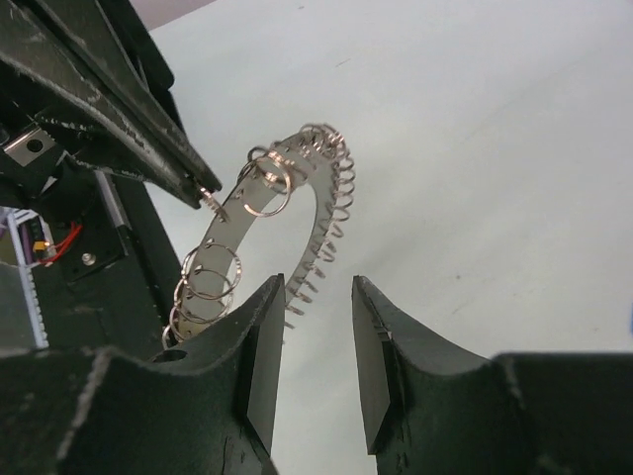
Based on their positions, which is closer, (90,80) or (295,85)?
(90,80)

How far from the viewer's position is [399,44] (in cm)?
54.4

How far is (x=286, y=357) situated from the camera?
386 mm

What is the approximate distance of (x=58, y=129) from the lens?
6.40 inches

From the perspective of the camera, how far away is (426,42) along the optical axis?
1.776ft

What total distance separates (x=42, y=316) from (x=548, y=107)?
0.647 meters

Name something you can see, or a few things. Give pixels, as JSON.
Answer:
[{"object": "keyring", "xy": [328, 192]}]

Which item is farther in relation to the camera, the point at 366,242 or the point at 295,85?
the point at 295,85

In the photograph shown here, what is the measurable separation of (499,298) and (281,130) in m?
0.327

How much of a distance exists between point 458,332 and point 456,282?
0.052m

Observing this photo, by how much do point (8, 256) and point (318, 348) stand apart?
394mm

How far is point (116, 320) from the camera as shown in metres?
0.413

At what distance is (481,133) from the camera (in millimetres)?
473

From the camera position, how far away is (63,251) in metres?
0.448

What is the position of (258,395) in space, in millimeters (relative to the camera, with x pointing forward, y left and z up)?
(87, 14, -35)

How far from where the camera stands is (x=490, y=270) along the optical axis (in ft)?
1.325

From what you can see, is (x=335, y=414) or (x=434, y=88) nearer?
(x=335, y=414)

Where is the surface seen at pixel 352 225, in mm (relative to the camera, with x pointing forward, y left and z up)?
(437, -35, 16)
